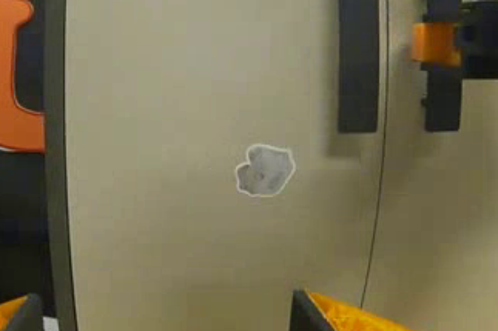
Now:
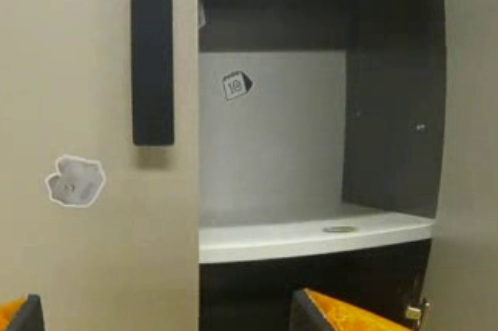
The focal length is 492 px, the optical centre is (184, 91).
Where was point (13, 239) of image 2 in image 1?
[192, 231]
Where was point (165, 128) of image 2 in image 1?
[371, 117]
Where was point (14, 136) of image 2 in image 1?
[205, 124]
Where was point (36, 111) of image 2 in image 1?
[230, 98]
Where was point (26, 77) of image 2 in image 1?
[221, 63]
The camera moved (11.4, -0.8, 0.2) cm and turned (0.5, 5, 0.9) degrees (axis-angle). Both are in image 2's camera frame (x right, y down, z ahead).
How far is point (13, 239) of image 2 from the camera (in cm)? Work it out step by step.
In image 1: (192, 231)
Lens distortion: too large to triangulate
Depth by eye ≈ 36.4 cm
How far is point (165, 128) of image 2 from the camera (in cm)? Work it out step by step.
In image 1: (371, 117)
Lens distortion: too large to triangulate
Depth by eye ≈ 33.8 cm
